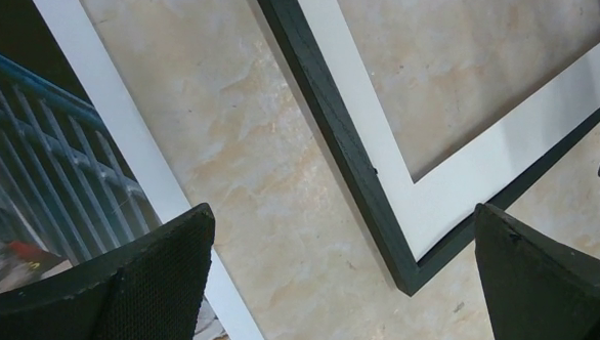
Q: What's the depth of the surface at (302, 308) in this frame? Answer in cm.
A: roughly 28.3 cm
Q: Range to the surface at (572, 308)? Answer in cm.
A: roughly 8.1 cm
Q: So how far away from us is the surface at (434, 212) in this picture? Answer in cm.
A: roughly 31.0 cm
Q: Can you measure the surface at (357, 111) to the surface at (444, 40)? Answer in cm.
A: roughly 8.7 cm
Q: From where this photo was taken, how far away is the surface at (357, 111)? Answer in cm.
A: roughly 27.0 cm
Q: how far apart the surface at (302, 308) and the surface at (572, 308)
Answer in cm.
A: roughly 21.7 cm
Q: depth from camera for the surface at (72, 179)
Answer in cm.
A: roughly 21.5 cm
